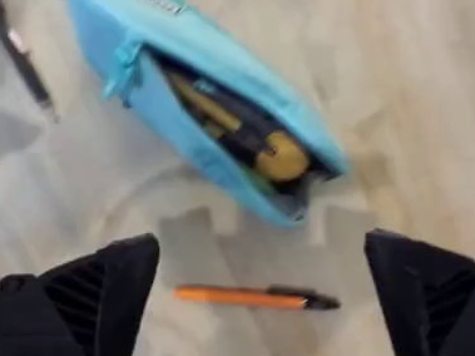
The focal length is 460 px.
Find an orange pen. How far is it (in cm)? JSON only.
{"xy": [256, 297], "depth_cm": 40.4}
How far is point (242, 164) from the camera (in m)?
0.37
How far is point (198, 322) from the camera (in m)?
0.41
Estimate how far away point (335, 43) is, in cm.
38.3
